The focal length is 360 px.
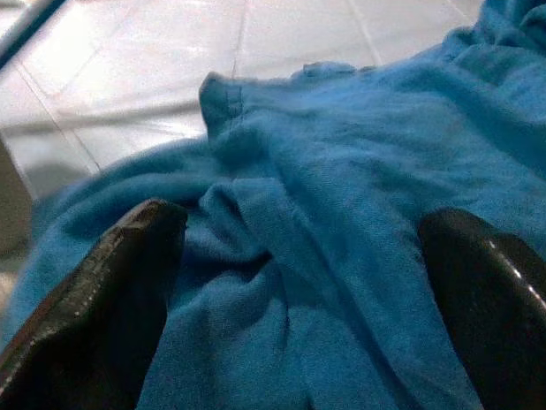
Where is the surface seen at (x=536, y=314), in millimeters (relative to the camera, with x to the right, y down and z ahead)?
(44, 18, 59)

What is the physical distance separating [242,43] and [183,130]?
12.7cm

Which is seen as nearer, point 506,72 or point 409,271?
point 409,271

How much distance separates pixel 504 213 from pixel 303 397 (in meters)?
0.078

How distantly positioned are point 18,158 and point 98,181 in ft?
0.285

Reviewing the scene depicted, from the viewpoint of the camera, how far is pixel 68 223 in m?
0.114

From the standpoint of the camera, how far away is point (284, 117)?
0.128m

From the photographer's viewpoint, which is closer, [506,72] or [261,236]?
[261,236]

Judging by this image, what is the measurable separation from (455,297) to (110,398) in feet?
0.236

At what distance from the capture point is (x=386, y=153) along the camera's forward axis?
0.367 ft

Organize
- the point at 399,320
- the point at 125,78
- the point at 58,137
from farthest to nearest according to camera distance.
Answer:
1. the point at 125,78
2. the point at 58,137
3. the point at 399,320

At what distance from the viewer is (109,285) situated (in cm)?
6.2

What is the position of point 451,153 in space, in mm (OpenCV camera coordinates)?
(62, -18, 123)

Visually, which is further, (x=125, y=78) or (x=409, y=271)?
(x=125, y=78)

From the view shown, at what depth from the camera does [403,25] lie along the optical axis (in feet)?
1.090

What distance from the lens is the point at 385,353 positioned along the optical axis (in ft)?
0.279

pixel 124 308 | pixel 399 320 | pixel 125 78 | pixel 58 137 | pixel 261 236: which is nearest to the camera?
pixel 124 308

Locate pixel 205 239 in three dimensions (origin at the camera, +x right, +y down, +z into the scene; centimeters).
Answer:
(-2.1, 1.0, 11.0)

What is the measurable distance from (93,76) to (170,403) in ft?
0.775

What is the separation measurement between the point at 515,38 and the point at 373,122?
0.103 metres

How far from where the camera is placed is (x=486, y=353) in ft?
0.230

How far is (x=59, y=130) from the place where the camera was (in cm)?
20.2

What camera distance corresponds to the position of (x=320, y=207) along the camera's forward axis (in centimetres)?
10.0
